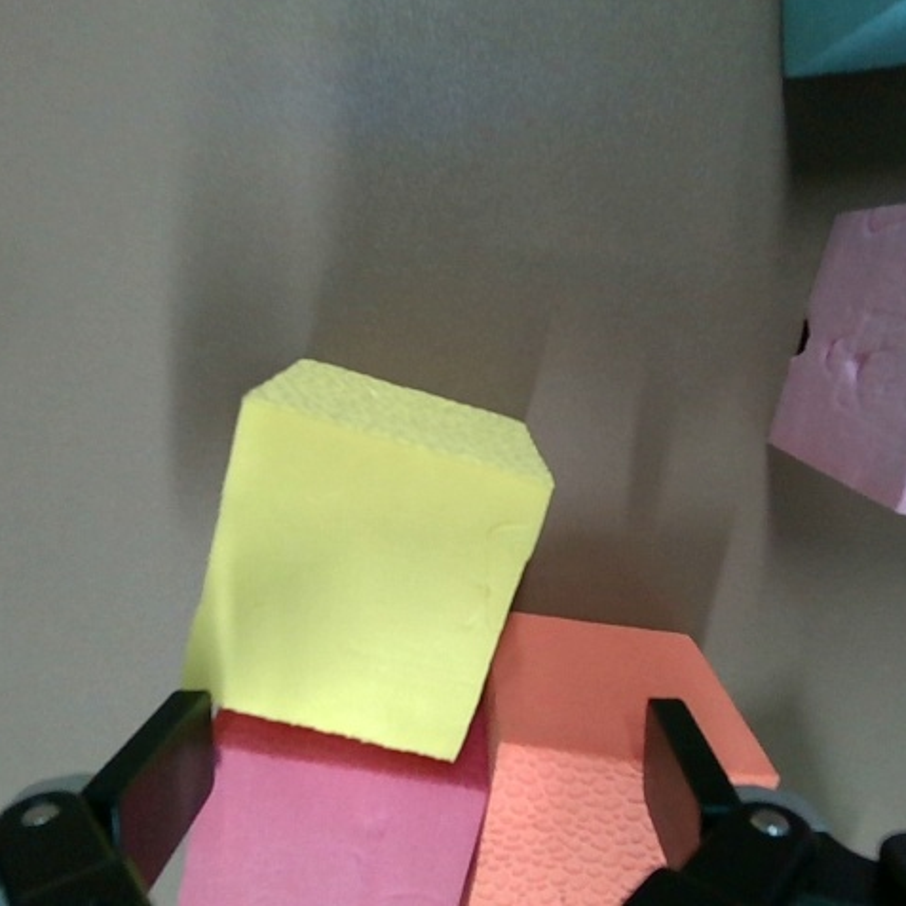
Which side should I shove the light blue block at column 838, row 33 from, right or left, so it slides out of the frame across the closer side edge?

left

If a robot used the light blue block at column 838, row 33's position as its estimate of where the yellow block at column 382, row 506 is, which way would that estimate be off in the image, right or left?

right

A curtain drawn sideways across the camera's view hides the orange block at column 568, row 834 sooner than the yellow block at column 382, row 506. Was it drawn from the left or right?

right

